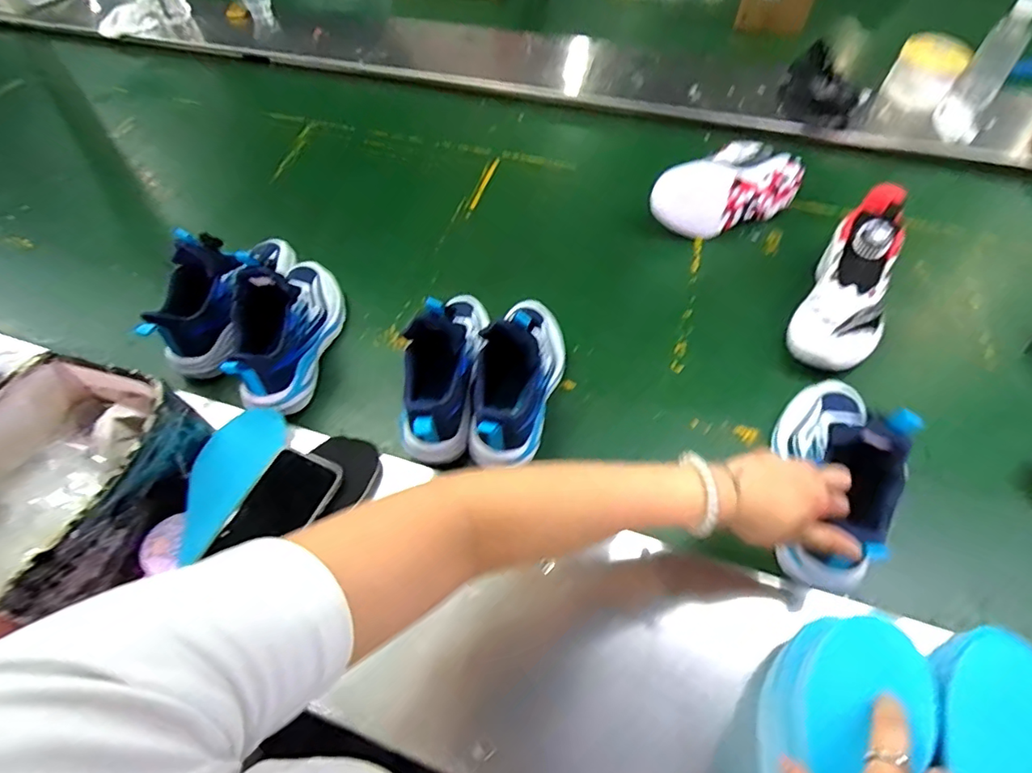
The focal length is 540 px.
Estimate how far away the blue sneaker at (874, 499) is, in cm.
51.2
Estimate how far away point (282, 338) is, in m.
0.632
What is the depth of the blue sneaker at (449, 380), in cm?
61.2
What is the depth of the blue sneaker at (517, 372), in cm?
60.4
